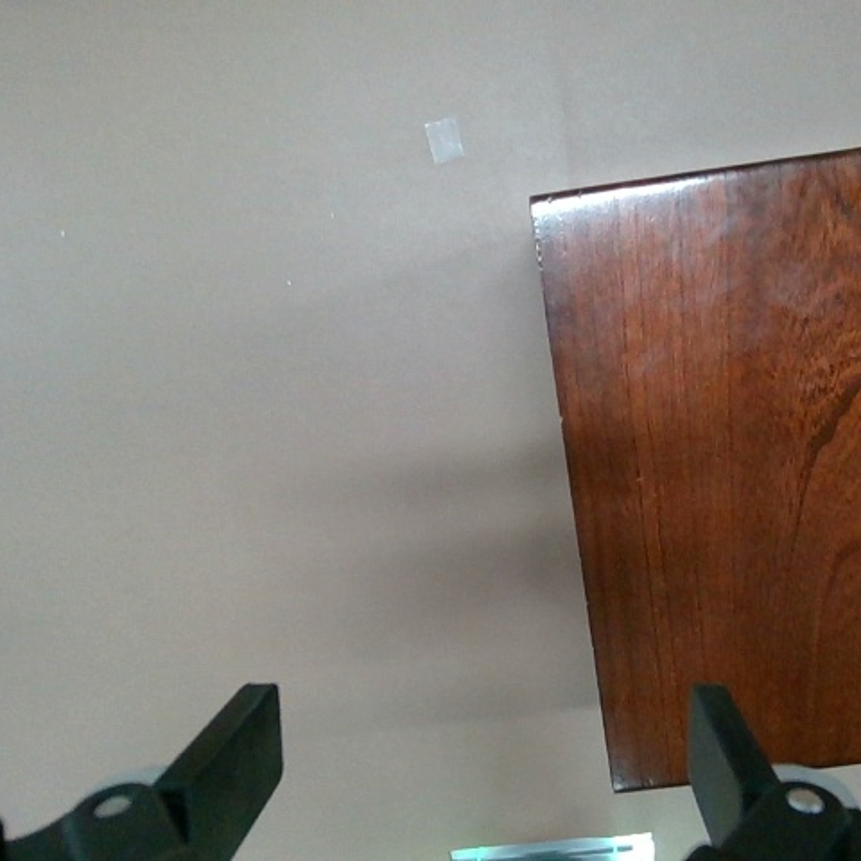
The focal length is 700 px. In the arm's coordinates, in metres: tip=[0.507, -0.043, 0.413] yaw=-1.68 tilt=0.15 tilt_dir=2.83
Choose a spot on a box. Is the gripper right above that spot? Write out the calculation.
Box: at (811, 449)
Spot straight below the gripper: (531, 392)
Error right in the image ≈ 0.154 m
Error up in the image ≈ 0.004 m
Image right, in the arm's axes = (cos(yaw), sin(yaw)) = (cos(-1.68), sin(-1.68)) = (-0.109, -0.994)
Image up, in the arm's axes = (-sin(yaw), cos(yaw)) = (0.994, -0.109)
Move = error right · image right + error up · image up = 0.154 · (-0.109, -0.994) + 0.004 · (0.994, -0.109) = (-0.013, -0.154) m
New position = tip + move = (0.507, -0.043) + (-0.013, -0.154) = (0.494, -0.197) m
Length of the move = √((-0.013)² + (-0.154)²) = 0.155 m
Lined up (within 0.02 m)? 0.155 ≥ 0.02, so no
